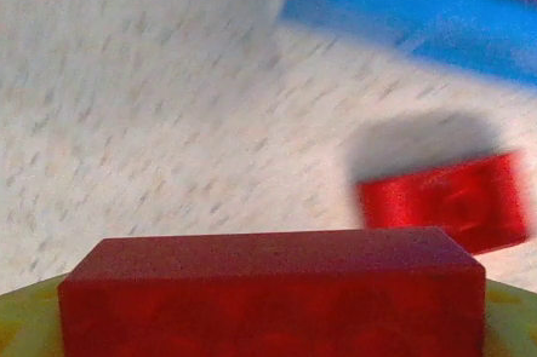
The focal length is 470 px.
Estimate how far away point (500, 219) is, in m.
0.165
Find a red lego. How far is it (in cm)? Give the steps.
Pixel: (344, 323)
Edges: (62, 323), (484, 323)
Size in pixels = 484 − 62 = 422 px
Real size ≈ 6.3 cm
Depth = focal length × real size / size in pixels = 470 × 6.3 / 422 = 7.0 cm
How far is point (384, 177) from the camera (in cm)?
18.2
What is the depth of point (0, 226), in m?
0.166
